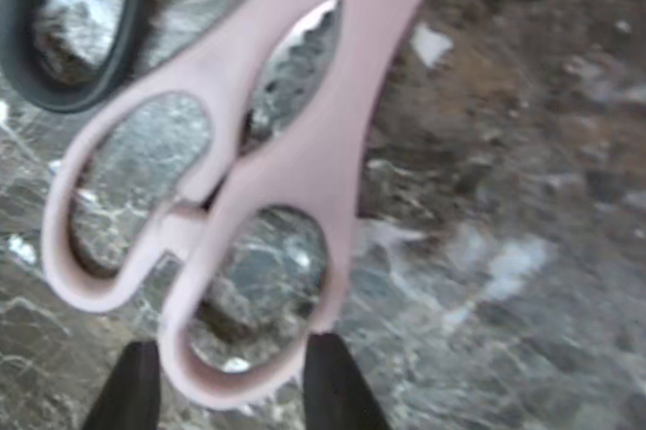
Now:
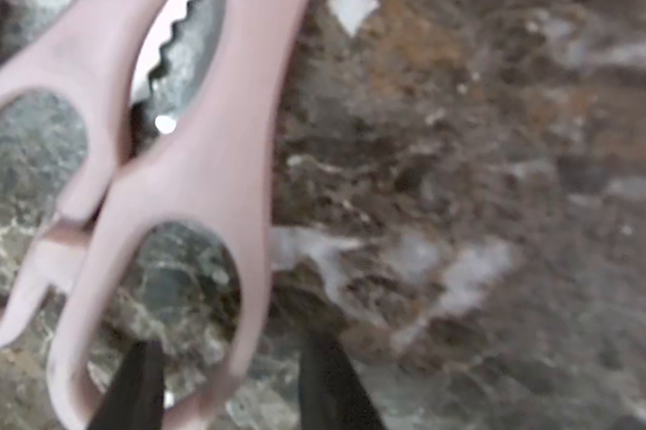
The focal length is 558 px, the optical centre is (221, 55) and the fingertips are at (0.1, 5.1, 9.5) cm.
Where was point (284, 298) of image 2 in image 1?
[355, 280]
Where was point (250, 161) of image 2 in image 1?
[346, 161]
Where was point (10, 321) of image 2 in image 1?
[121, 288]
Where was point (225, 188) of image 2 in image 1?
[325, 181]
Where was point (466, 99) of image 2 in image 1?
[516, 121]
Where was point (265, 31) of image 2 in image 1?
[367, 60]
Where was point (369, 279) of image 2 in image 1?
[429, 266]
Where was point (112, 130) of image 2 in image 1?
[233, 130]
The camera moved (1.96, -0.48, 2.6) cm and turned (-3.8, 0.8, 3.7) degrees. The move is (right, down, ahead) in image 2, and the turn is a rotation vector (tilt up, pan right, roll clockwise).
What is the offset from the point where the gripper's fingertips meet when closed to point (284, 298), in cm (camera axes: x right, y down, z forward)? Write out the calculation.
Match in image 1: (355, 280)
Lens distortion: small
Without the rotation = (355, 280) rotated by (3.8, -0.8, -3.7) degrees = (356, 229)
Disparity in x = 356 - 284 = 72 px
Pixels from centre = 356 - 221 = 135 px
Depth = (focal length * move right - pixels from centre * move ahead) / disparity = (558 * 1.96 - 135 * 2.6) / 72 = (1093.68 - 351) / 72 = 742.68 / 72 = 10.3 cm
Right of the camera ~ 1.2 cm
Down from the camera ~ 4.2 cm
From the fingertips = (right, down, depth) - fingertips = (1.2, 4.2, 10.3) - (0.1, 5.1, 9.5) = (1.1, -0.9, 0.8) cm
Between the fingers? maybe
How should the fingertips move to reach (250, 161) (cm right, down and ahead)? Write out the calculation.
Match in image 1: (346, 161)
Lens distortion: small
Without the rotation = (346, 161) rotated by (3.8, -0.8, -3.7) degrees = (342, 115)
Disparity in x = 342 - 250 = 92 px
Pixels from centre = 342 - 221 = 121 px
Depth = (focal length * move right - pixels from centre * move ahead) / disparity = (558 * 1.96 - 121 * 2.6) / 92 = (1093.68 - 314.6) / 92 = 779.08 / 92 = 8.5 cm
Right of the camera = (x - centre x) * depth / focal length = (250 - 221) * 8.5 / 558 = 0.4 cm
Down from the camera = (y - centre y) * depth / focal length = (161 - 55) * 8.5 / 558 = 1.6 cm
From the fingertips = (right, down, depth) - fingertips = (0.4, 1.6, 8.5) - (0.1, 5.1, 9.5) = (0.3, -3.5, -1.0) cm
Between the fingers? no
